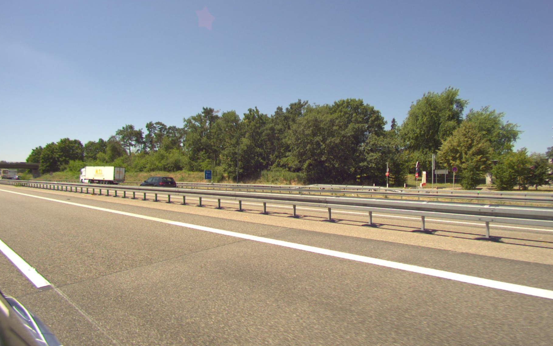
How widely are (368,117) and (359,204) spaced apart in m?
47.0

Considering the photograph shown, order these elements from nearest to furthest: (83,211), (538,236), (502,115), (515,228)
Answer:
(538,236), (515,228), (83,211), (502,115)

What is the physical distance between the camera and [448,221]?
9276 mm

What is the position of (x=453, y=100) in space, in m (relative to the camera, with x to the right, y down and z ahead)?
(34.41, -13.66, 59.21)

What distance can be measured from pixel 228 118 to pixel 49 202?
55.3 metres

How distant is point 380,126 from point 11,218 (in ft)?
171

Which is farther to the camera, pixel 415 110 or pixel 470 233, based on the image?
pixel 415 110

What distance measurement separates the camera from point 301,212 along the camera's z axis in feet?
37.1

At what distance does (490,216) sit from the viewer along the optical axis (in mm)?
6321

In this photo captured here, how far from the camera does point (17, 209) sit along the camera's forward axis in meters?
12.5

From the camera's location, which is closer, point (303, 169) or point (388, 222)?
point (388, 222)

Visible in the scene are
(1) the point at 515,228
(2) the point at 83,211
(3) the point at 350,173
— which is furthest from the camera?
(3) the point at 350,173

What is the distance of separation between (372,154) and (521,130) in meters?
37.2

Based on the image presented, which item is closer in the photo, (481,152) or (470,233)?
(470,233)

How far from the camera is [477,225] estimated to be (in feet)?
27.8

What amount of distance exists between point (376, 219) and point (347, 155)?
141ft

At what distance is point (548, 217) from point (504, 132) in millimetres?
67357

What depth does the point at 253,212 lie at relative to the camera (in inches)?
433

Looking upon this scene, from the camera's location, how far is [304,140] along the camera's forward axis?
54435mm

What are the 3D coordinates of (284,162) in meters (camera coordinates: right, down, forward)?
(1.67, -2.07, 65.09)

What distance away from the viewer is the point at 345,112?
51.4 metres

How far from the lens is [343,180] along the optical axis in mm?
55549

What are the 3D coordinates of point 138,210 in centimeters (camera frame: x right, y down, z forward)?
(-543, 143, 1182)
